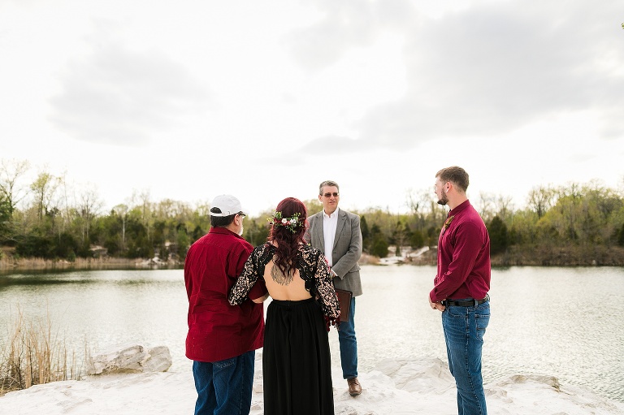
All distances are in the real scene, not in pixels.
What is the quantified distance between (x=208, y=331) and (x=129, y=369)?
3424 millimetres

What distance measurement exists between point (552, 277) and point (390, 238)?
22252mm

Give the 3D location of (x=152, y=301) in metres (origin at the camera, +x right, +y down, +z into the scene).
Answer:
(-5.57, 3.29, 14.21)

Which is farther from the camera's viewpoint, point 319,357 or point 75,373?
point 75,373

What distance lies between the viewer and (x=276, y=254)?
7.84 ft

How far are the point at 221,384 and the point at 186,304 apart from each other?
11832 mm

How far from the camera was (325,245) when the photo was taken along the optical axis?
12.7 ft

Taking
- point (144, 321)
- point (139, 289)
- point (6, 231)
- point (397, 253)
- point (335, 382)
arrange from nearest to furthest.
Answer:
point (335, 382) < point (144, 321) < point (139, 289) < point (6, 231) < point (397, 253)

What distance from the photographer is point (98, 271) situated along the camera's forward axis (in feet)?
84.3

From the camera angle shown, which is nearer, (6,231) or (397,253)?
(6,231)

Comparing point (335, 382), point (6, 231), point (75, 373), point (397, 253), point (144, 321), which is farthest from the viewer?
point (397, 253)

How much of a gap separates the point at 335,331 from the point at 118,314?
6.75 metres

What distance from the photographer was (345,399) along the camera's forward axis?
3535mm

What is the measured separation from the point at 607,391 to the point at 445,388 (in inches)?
121

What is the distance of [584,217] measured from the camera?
109 ft

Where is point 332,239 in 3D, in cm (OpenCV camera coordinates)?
(19, 31, 383)

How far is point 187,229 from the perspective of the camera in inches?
1780

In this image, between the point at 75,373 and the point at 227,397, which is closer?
the point at 227,397

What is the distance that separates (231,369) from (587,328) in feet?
33.2

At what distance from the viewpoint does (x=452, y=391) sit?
422 centimetres

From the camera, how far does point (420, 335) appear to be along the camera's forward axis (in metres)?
9.37

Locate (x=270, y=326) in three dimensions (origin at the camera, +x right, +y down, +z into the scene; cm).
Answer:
(-25, 73, 248)

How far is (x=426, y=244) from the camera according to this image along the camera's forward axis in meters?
37.3
